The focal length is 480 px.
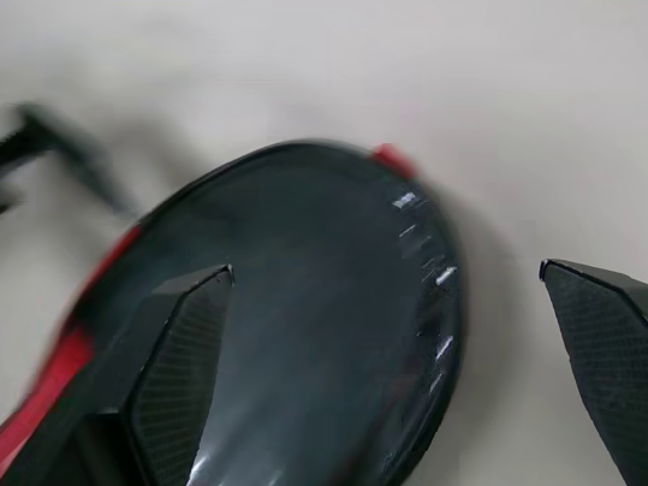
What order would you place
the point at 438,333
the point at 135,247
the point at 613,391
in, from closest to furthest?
the point at 613,391, the point at 438,333, the point at 135,247

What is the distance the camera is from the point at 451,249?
0.20m

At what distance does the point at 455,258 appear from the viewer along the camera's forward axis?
0.654 feet

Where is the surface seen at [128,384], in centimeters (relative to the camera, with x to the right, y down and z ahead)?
(-2.5, 1.8, 6.2)

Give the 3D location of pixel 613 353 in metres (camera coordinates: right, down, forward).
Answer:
(0.048, 0.018, 0.077)

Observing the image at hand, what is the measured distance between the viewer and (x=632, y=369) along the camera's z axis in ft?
0.23

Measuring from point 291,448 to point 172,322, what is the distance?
136 mm

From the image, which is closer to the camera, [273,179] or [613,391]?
[613,391]

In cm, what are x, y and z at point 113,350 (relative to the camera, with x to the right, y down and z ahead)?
(-2.9, 1.5, 6.7)

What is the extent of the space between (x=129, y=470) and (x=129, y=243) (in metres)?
0.22

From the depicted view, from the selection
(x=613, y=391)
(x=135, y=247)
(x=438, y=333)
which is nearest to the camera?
(x=613, y=391)

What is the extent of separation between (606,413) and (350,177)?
170 mm

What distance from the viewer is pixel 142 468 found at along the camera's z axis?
6.2cm

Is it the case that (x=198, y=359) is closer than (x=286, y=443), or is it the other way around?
(x=198, y=359)

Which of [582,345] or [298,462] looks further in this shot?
[298,462]

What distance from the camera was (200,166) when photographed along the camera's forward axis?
0.952 feet

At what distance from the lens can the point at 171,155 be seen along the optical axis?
29.8 centimetres

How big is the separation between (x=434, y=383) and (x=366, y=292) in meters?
0.05

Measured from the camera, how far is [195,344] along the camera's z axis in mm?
80

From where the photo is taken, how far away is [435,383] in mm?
178

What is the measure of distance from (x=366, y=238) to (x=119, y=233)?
6.08 inches

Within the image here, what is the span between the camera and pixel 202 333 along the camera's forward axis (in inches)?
3.31
